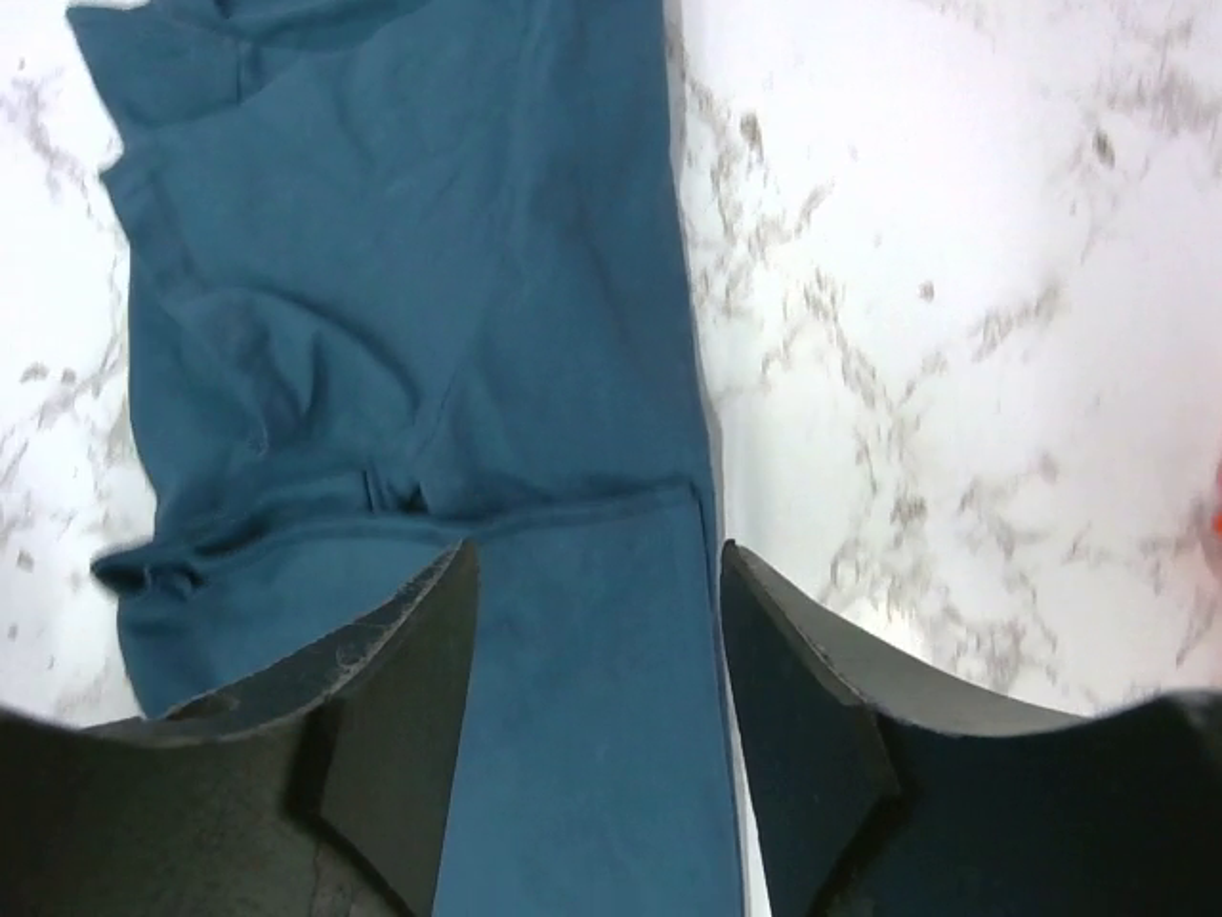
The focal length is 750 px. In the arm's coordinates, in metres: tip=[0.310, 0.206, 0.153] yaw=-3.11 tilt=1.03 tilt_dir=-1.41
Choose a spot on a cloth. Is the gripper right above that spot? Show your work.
Cloth: pixel (409, 323)
Where the gripper would land: (680, 568)
Error right in the picture ≈ -0.111 m
Error up in the picture ≈ 0.104 m
Picture right, in the arm's axes = (cos(yaw), sin(yaw)) = (cos(-3.11), sin(-3.11)) = (-1.000, -0.032)
Picture up, in the arm's axes = (-sin(yaw), cos(yaw)) = (0.032, -1.000)
Move = error right × picture right + error up × picture up = -0.111 × (-1.000, -0.032) + 0.104 × (0.032, -1.000) = (0.114, -0.100) m
Goal = tip + move = (0.310, 0.206) + (0.114, -0.100) = (0.424, 0.106) m
Length of the move = √(0.114² + (-0.100)²) = 0.152 m
Lined up (within 0.02 m)? 0.152 ≥ 0.02, so no
